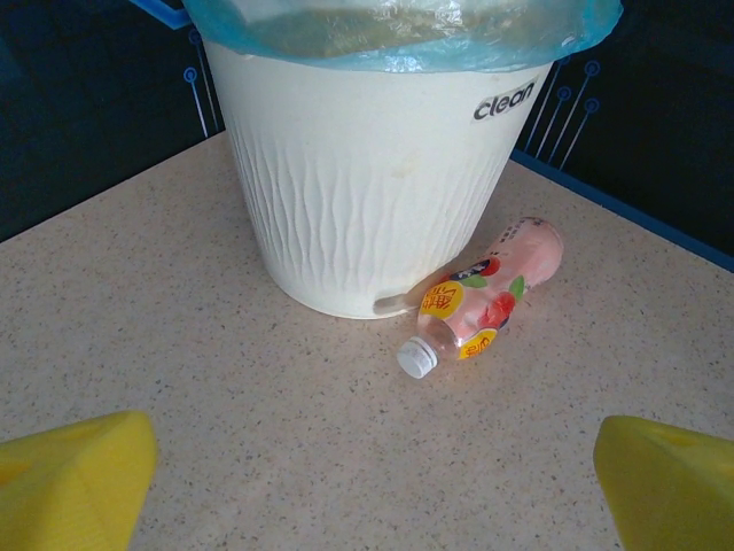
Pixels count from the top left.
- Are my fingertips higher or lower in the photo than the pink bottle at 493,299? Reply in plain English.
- The fingertips are lower in the photo.
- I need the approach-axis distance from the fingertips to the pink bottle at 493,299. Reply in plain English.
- The axial distance from the jaws to the pink bottle at 493,299 is 26.3cm.
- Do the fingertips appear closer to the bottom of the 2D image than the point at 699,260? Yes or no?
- Yes.
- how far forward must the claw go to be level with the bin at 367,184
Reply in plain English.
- The forward distance from the fingertips along the tool axis to the bin at 367,184 is 21.3cm.
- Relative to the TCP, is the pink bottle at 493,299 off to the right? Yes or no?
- yes
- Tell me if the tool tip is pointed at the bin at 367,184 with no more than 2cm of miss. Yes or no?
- yes
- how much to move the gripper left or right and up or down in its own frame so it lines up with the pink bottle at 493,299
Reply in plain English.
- The sideways and vertical offset from the gripper's axis to the pink bottle at 493,299 is 10.1cm to the right and 11.7cm down.
